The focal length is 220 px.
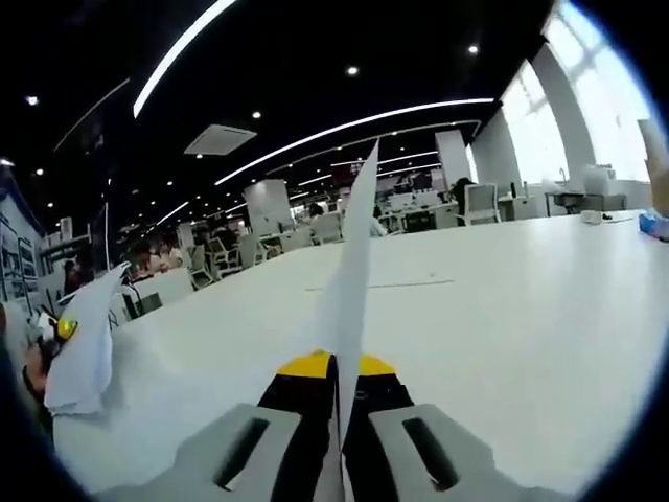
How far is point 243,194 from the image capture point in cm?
522.3

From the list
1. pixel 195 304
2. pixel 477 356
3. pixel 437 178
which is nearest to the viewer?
pixel 477 356

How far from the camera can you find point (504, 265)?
325mm

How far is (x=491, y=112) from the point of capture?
3.14 m

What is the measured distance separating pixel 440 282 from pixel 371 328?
0.16 meters

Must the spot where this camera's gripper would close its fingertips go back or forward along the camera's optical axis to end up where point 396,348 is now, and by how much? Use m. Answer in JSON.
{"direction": "forward", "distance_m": 0.077}

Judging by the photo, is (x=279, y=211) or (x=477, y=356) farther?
(x=279, y=211)

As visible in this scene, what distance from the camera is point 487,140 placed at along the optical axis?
396.8cm

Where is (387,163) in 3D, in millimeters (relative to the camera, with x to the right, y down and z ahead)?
(1381, -2398, 5373)

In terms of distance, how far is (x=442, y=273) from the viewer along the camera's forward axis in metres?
0.38

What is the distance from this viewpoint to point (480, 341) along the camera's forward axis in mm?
170

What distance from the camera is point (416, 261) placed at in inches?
19.17

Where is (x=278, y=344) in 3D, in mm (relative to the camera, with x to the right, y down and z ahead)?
(-72, 115, 259)

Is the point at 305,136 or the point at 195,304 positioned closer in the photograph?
the point at 195,304

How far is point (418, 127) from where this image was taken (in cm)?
426.9

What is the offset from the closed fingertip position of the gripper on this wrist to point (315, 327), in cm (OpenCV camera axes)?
(-3.8, 4.5, 16.0)

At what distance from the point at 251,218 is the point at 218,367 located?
18.047 ft

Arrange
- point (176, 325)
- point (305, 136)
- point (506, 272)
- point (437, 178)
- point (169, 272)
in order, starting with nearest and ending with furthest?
point (506, 272) → point (176, 325) → point (169, 272) → point (305, 136) → point (437, 178)

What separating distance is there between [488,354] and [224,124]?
3423 millimetres

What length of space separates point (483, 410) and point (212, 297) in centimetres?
63.2

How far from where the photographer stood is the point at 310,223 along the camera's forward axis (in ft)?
12.60

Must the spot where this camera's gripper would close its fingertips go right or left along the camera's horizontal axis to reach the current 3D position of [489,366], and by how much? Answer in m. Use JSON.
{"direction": "right", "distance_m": 0.119}

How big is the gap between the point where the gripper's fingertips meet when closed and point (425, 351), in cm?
10.4

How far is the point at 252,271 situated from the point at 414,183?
5.39 meters

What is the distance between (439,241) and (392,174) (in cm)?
527.3

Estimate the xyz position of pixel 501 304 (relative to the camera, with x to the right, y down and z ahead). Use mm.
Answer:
(209, 64, 214)

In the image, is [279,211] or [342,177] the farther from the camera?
[279,211]
